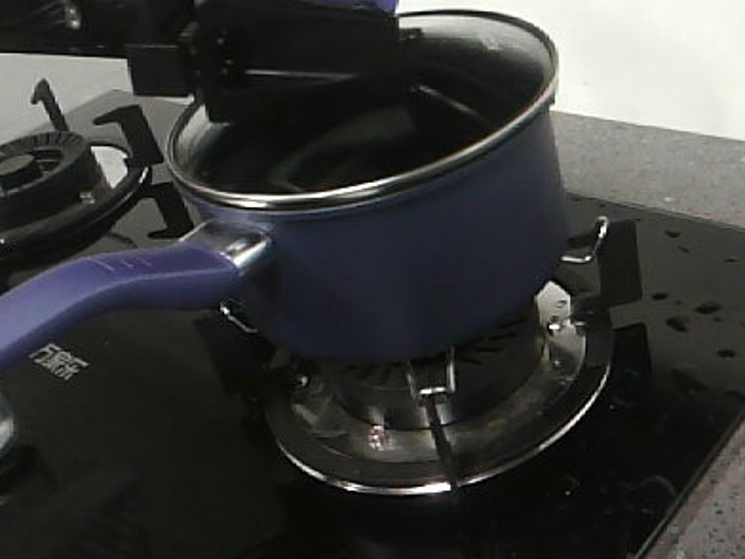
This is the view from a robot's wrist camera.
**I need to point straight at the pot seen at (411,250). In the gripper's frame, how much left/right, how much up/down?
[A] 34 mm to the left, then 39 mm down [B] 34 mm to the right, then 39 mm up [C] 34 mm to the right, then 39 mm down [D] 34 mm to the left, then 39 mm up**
A

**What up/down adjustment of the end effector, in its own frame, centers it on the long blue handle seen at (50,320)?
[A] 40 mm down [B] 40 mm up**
A

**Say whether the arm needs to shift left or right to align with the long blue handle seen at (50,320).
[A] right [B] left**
B

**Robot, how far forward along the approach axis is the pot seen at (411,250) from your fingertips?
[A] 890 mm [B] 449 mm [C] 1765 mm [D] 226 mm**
D

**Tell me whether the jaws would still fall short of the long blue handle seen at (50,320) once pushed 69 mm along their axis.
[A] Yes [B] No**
A

